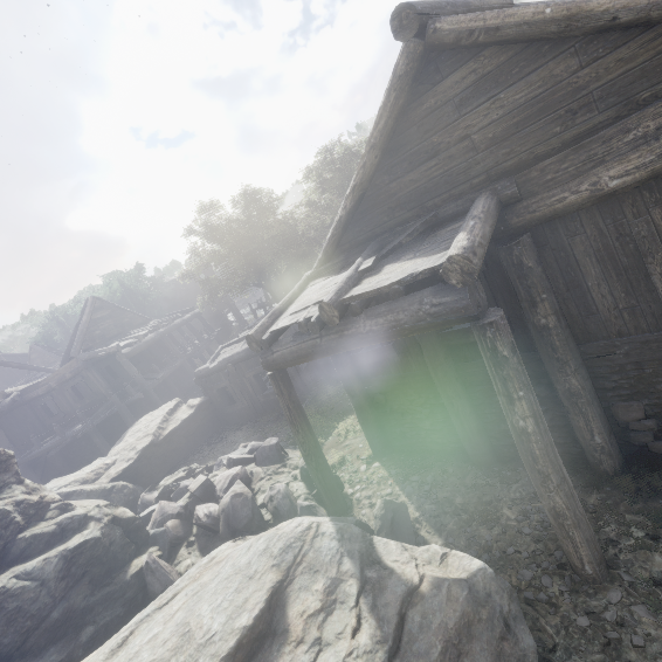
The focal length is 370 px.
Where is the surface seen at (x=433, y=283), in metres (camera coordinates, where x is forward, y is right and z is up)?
(7.05, 1.91, 0.90)

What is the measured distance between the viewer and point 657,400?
19.3ft

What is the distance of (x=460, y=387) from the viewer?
24.7ft

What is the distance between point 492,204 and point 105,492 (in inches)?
531

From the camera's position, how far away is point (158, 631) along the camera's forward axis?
17.8ft

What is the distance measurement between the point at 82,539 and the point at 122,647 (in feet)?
8.43

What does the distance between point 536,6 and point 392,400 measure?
24.1 ft

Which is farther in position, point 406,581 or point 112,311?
point 112,311

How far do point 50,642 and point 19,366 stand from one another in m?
27.4

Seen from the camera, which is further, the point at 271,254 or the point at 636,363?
the point at 271,254

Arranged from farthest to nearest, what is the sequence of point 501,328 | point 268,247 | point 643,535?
point 268,247 > point 643,535 > point 501,328

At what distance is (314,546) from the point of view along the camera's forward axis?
18.0 ft

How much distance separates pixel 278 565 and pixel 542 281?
5.75m

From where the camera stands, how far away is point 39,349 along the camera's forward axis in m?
44.0

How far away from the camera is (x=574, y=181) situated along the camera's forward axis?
17.3 ft

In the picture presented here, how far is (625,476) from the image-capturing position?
6.07m

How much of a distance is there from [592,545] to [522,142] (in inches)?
220

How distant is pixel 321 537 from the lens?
5.60 metres

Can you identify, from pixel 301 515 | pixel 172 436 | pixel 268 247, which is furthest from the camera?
pixel 268 247

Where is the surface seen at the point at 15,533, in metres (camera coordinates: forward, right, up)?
(7.20, -6.07, -3.88)

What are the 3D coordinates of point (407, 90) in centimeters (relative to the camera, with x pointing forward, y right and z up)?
(568, 118, 374)

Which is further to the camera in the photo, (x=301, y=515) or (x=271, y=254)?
(x=271, y=254)

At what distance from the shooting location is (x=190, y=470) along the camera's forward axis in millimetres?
12461
